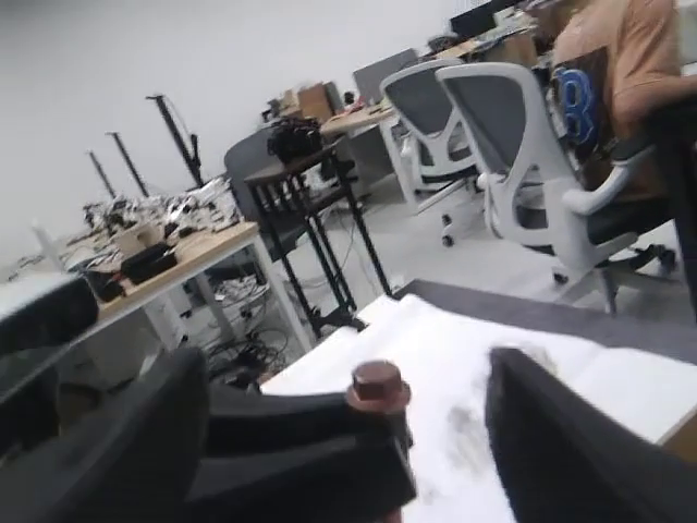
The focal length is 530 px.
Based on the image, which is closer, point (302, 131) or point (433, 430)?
point (433, 430)

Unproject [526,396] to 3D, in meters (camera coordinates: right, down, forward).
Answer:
(0.033, 0.030, 0.100)

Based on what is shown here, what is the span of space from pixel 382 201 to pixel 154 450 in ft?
14.751

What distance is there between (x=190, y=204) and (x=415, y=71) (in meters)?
1.329

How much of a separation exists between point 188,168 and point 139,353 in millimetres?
885

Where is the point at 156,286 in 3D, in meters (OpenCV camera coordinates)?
(-0.623, 0.157, 1.744)

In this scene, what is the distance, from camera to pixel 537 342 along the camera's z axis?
25.05 inches

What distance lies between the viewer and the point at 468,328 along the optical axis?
2.380 feet

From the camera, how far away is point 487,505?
0.459 meters

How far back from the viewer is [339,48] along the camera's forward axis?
18.224ft

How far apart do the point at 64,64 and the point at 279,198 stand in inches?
117.19

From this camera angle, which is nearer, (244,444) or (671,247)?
(244,444)

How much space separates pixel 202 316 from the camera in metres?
3.607

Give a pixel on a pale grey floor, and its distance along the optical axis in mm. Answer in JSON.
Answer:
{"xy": [424, 244], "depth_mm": 3259}

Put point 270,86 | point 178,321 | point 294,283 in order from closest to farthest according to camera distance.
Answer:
point 294,283
point 178,321
point 270,86

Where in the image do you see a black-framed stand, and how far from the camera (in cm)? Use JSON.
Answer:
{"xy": [317, 229], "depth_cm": 238.1}

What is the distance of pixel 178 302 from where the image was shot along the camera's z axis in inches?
145.24

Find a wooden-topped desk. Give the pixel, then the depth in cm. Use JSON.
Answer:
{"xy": [207, 244], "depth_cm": 193.6}

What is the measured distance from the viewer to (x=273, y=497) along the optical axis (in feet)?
0.565

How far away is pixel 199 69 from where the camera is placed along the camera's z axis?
15.910 feet
